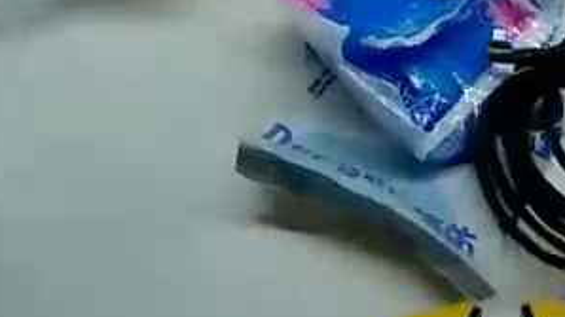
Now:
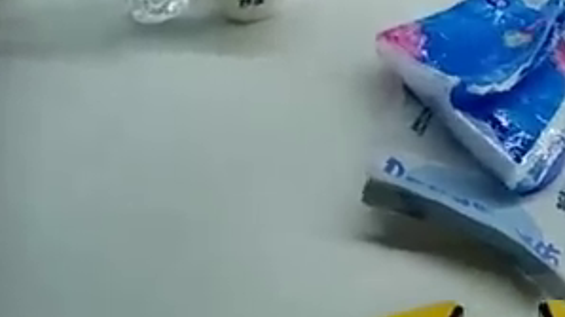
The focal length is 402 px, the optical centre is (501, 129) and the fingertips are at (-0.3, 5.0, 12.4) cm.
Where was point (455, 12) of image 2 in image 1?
out of view
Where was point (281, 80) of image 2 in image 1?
[186, 43]
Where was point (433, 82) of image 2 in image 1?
[326, 34]
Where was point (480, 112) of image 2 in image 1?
[387, 71]
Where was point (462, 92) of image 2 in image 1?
[355, 45]
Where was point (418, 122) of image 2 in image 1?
[316, 84]
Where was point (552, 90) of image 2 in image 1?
[481, 47]
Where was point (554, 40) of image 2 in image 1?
out of view
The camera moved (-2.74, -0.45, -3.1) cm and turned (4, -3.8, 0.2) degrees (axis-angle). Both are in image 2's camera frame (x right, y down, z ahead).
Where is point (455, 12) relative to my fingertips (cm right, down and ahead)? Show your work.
Same point in image 1: out of view, so can't triangulate
Depth by eye ~ 23.8 cm
Right of the camera ~ -2.8 cm
Down from the camera ~ -7.2 cm
From the fingertips = (right, down, depth) - fingertips = (-2.8, -7.2, 23.8) - (-0.3, 5.0, 12.4) = (-2.5, -12.2, 11.4) cm
Is that point where the fingertips would close? no
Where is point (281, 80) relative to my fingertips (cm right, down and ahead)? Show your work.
Same point in image 1: (186, 43)
Lens distortion: too large to triangulate
Depth by eye ~ 19.6 cm
Right of the camera ~ -12.1 cm
Down from the camera ~ -2.7 cm
From the fingertips = (right, down, depth) - fingertips = (-12.1, -2.7, 19.6) - (-0.3, 5.0, 12.4) = (-11.8, -7.7, 7.2) cm
Is that point where the fingertips would close? no
